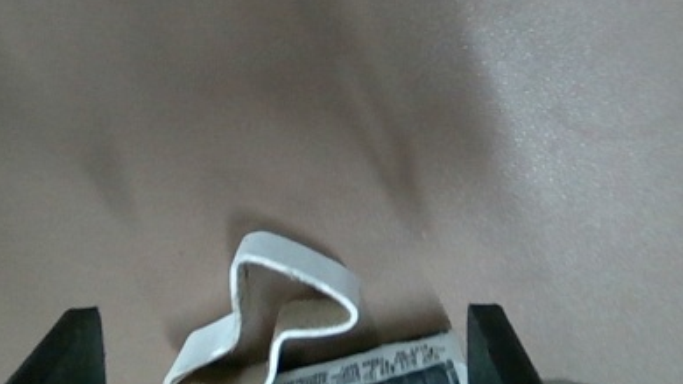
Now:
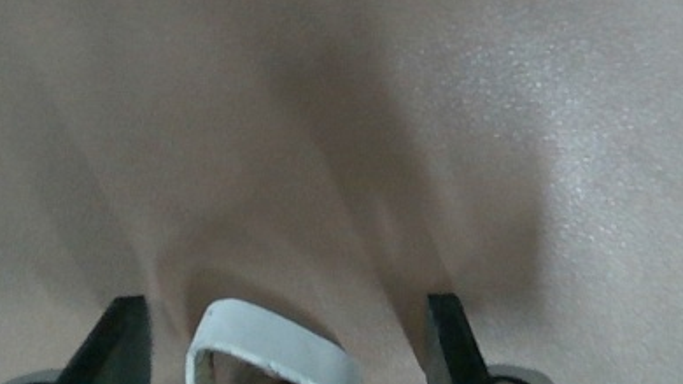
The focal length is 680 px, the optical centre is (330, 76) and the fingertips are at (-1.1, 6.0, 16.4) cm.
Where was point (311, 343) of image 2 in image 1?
[322, 261]
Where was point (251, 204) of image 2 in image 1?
[274, 159]
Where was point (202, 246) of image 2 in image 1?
[236, 191]
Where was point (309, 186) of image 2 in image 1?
[317, 143]
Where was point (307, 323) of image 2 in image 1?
[318, 248]
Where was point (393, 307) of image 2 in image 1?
[384, 234]
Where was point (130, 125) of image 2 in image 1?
[179, 97]
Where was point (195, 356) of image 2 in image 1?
[237, 269]
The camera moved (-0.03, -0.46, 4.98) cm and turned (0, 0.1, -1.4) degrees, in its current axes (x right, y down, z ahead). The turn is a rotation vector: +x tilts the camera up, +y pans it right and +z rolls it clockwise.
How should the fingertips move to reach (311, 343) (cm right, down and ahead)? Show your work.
Match in image 1: (322, 261)
Lens distortion: small
Corrected for the turn = (322, 261) rotated by (0, -0.1, 1.4) degrees = (316, 261)
Disparity in y = 261 - 343 = -82 px
Pixels from centre = 261 - 76 = 185 px
Depth = (focal length × move down - pixels from centre × move ahead) / disparity = (680 × (-0.46) - 185 × 4.98) / (-82) = (-312.8 - 921.3) / (-82) = -1234.1 / (-82) = 15.0 cm
Right of the camera = (x - centre x) × depth / focal length = (311 - 330) × 15.0 / 680 = -0.4 cm
Down from the camera = (y - centre y) × depth / focal length = (343 - 76) × 15.0 / 680 = 5.9 cm
Offset = (right, down, depth) - fingertips = (-0.4, 5.9, 15.0) - (-1.1, 6.0, 16.4) = (0.7, -0.1, -1.4) cm
If I closed now, would that point be between the fingertips? yes
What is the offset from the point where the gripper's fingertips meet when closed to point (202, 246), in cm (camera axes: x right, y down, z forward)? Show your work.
Match in image 1: (236, 191)
Lens distortion: small
Corrected for the turn = (236, 191) rotated by (0, -0.1, 1.4) degrees = (232, 189)
Disparity in y = 189 - 246 = -57 px
Pixels from centre = 189 - 76 = 113 px
Depth = (focal length × move down - pixels from centre × move ahead) / disparity = (680 × (-0.46) - 113 × 4.98) / (-57) = (-312.8 - 562.74) / (-57) = -875.54 / (-57) = 15.4 cm
Right of the camera = (x - centre x) × depth / focal length = (202 - 330) × 15.4 / 680 = -2.9 cm
Down from the camera = (y - centre y) × depth / focal length = (246 - 76) × 15.4 / 680 = 3.9 cm
Offset = (right, down, depth) - fingertips = (-2.9, 3.9, 15.4) - (-1.1, 6.0, 16.4) = (-1.8, -2.1, -1.0) cm
If I closed now, would that point be between the fingertips? no
